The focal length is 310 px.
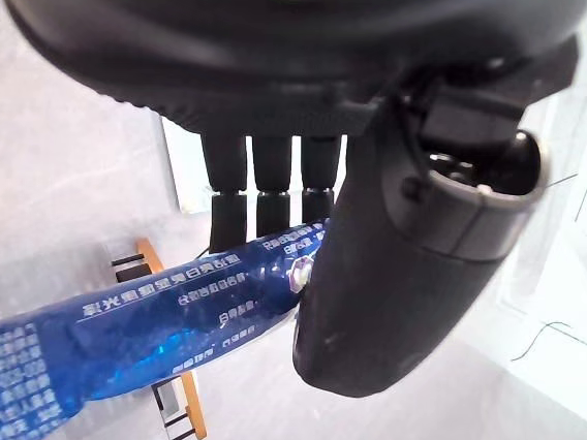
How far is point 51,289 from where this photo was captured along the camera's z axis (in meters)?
0.377

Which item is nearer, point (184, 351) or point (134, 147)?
point (184, 351)

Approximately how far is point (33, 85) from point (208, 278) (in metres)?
0.360

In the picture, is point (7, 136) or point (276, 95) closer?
point (276, 95)

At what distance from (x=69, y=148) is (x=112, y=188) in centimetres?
5.8

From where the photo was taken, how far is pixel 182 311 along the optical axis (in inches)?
3.23

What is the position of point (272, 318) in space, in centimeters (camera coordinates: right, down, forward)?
(-0.7, 3.1, 9.7)

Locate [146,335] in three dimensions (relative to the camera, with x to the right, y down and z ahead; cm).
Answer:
(-3.6, 2.9, 7.6)

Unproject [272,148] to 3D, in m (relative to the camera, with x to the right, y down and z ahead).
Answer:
(-0.009, -0.029, 0.131)

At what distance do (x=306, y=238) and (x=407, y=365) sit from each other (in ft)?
0.189

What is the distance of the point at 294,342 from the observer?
91mm

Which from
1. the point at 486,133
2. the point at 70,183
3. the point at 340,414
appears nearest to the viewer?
the point at 486,133

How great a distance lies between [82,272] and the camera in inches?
15.33

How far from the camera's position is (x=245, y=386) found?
536mm

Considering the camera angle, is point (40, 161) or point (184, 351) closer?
point (184, 351)

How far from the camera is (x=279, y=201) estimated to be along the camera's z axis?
0.455ft

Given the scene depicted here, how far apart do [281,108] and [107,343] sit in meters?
0.066

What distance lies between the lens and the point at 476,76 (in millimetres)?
46

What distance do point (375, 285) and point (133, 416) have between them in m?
0.553

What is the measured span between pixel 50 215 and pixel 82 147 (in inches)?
3.34

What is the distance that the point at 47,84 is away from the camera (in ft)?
1.074

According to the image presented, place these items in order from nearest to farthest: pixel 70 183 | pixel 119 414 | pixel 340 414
pixel 70 183
pixel 119 414
pixel 340 414

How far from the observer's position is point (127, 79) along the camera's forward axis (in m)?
0.052
